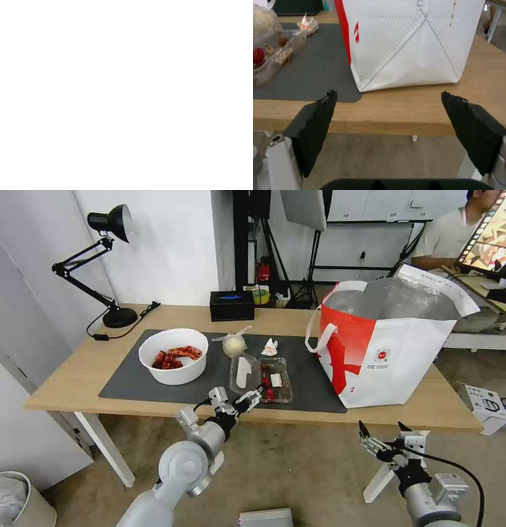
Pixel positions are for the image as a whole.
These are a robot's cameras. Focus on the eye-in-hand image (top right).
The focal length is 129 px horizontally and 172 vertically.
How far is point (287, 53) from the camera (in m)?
0.324
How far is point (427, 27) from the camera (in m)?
0.196
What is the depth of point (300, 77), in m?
0.279
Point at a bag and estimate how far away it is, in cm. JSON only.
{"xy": [411, 44], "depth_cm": 20.4}
